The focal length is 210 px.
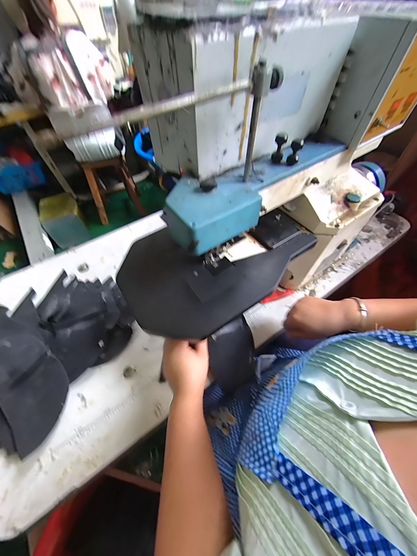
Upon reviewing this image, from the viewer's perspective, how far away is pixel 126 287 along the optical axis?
33.4 centimetres

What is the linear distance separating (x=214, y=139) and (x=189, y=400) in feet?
1.214

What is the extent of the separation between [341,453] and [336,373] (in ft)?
0.266

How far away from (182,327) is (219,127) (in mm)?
273

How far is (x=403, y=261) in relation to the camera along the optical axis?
932 mm

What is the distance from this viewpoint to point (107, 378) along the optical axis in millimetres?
431

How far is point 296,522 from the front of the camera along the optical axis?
0.517ft

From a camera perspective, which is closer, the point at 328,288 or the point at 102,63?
the point at 328,288

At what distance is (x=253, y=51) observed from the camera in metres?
0.229

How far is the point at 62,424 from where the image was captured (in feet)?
1.257

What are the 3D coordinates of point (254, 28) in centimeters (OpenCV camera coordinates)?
(4.7, -25.7, 21.5)

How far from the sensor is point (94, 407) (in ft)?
1.325

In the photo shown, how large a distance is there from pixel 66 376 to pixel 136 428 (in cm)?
17.6

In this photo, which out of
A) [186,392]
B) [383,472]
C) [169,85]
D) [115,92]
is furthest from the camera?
[115,92]

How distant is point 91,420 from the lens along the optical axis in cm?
39.1

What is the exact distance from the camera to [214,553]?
22.2 centimetres

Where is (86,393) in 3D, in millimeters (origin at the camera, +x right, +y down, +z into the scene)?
(-243, 229, 415)

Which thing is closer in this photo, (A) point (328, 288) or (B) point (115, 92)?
(A) point (328, 288)

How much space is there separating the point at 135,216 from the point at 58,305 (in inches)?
71.79

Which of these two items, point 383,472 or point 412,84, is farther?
point 412,84

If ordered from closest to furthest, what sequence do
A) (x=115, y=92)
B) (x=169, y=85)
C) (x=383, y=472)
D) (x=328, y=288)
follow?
1. (x=383, y=472)
2. (x=169, y=85)
3. (x=328, y=288)
4. (x=115, y=92)

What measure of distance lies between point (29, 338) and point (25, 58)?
1.718m

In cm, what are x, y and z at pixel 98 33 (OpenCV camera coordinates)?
(-77.9, -173.0, 148.0)
